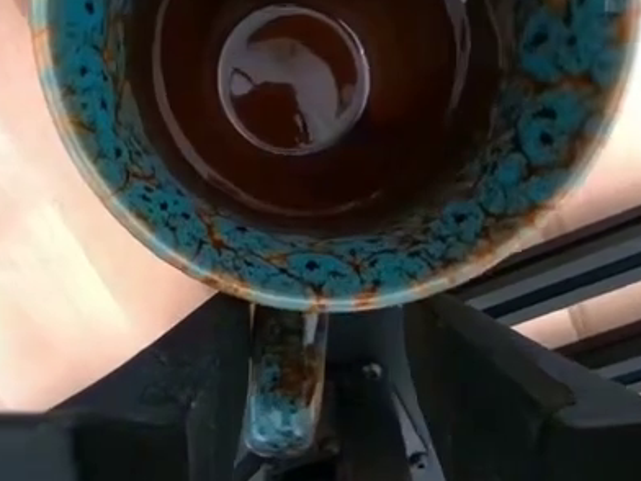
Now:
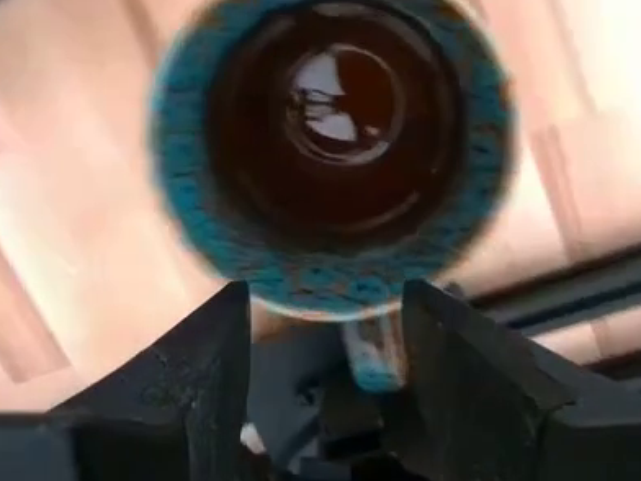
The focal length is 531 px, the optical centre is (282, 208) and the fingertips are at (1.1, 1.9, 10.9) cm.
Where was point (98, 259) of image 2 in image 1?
[0, 265]
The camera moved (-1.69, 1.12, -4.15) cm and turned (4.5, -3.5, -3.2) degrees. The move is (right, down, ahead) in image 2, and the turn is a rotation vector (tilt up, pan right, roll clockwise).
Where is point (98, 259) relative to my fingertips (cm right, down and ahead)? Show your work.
Match in image 1: (0, 265)
Lens distortion: small
Without the rotation = (0, 265) rotated by (-4.5, 3.5, 3.2) degrees = (34, 291)
Disparity in x = 34 - 98 = -64 px
Pixels from centre = 34 - 282 = -248 px
Depth = (focal length × move right - pixels from centre × move ahead) / disparity = (531 × (-1.69) - (-248) × (-4.15)) / (-64) = (-897.39 - 1029.2) / (-64) = -1926.59 / (-64) = 30.1 cm
Right of the camera = (x - centre x) × depth / focal length = (98 - 282) × 30.1 / 531 = -10.4 cm
Down from the camera = (y - centre y) × depth / focal length = (259 - 208) × 30.1 / 531 = 2.9 cm
Offset = (right, down, depth) - fingertips = (-10.4, 2.9, 30.1) - (1.1, 1.9, 10.9) = (-11.5, 1.0, 19.2) cm
Between the fingers? no
